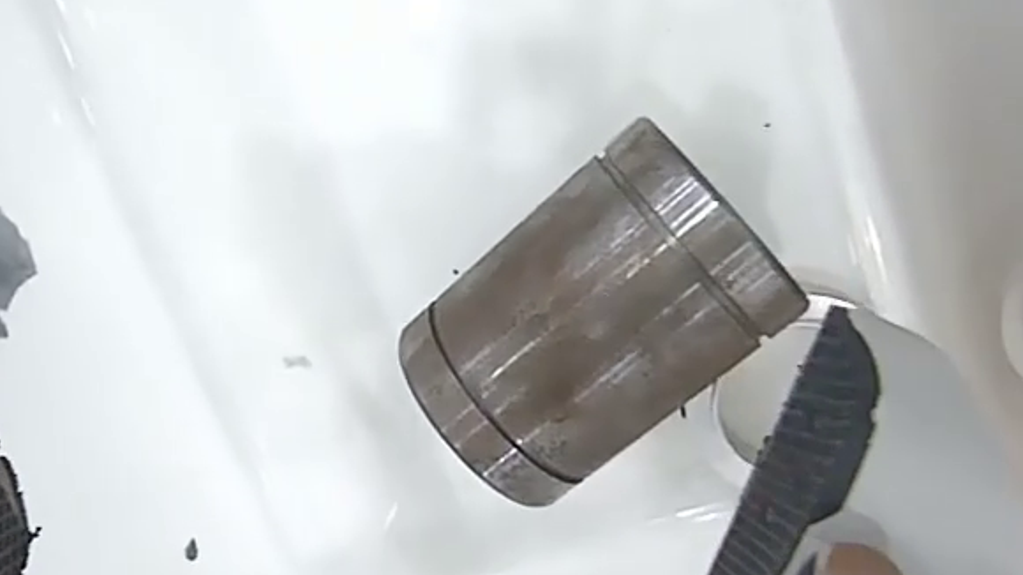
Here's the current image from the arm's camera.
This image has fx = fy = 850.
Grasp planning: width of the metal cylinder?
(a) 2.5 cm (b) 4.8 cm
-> b
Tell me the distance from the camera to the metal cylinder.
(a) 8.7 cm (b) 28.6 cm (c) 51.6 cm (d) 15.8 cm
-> d
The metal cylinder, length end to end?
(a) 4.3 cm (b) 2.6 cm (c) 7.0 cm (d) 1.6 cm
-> c
